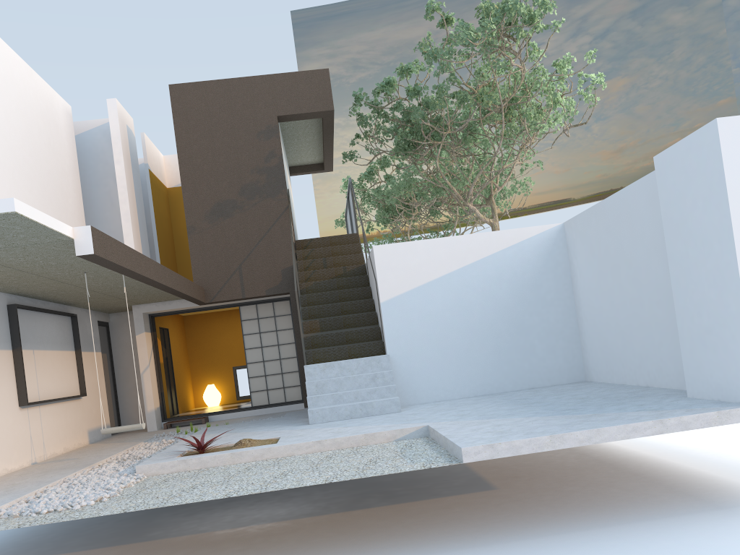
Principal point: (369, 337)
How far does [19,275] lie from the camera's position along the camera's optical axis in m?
6.97

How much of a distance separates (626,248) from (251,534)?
5102mm

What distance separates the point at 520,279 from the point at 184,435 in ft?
17.3

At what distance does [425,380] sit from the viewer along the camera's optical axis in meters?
8.79

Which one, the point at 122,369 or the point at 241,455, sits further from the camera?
the point at 122,369

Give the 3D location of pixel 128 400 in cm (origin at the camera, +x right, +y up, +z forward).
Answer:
(-443, -116, 1172)

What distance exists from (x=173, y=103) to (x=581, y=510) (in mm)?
9234

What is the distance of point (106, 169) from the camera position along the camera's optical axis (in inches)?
465

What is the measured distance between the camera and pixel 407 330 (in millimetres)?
8796

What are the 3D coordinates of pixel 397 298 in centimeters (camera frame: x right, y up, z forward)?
(37, 54, 880)

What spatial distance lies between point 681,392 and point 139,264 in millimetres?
5840

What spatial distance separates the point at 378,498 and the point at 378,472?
2074 mm

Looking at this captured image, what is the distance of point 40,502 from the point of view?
5235 millimetres

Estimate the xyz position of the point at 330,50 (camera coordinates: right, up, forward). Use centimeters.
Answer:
(-144, 1049, 2333)

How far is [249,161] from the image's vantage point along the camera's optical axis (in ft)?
35.7

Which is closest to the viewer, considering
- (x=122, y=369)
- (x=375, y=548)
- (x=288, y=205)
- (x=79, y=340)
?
(x=375, y=548)

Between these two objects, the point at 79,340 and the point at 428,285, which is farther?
the point at 79,340

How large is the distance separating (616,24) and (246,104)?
1512 cm

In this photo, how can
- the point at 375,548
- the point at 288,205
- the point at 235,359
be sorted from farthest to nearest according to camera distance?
1. the point at 235,359
2. the point at 288,205
3. the point at 375,548

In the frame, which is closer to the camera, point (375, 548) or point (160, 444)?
point (375, 548)

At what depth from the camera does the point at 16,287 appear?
7665 millimetres

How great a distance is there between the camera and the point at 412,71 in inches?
406

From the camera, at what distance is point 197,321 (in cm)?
1415
